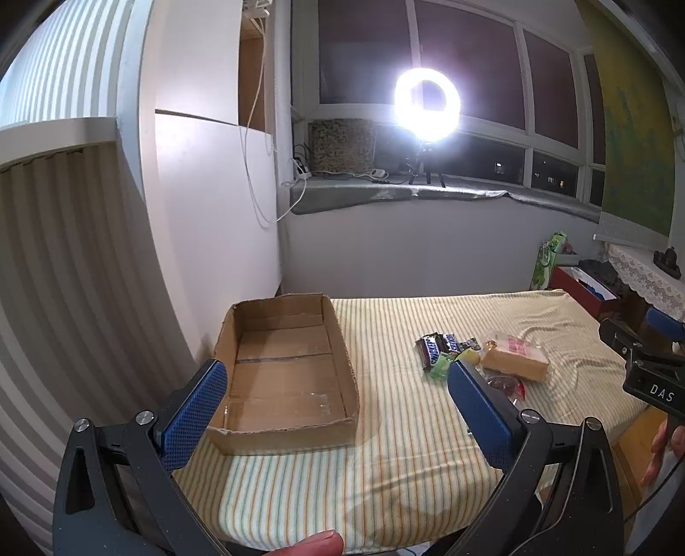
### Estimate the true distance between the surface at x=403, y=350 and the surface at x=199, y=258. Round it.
roughly 35 cm

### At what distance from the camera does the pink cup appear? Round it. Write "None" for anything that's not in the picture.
None

